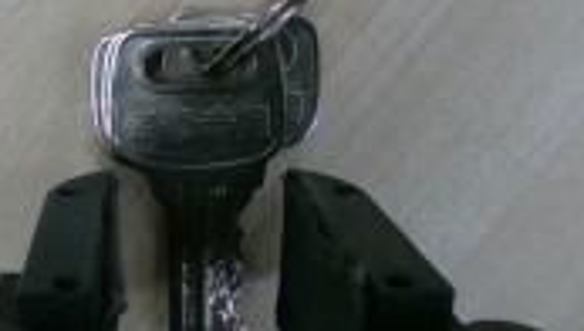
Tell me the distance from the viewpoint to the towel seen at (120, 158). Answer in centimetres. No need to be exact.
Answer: No towel in view, so I can't say.
Does this frame include the keys? True or false?
Answer: True.
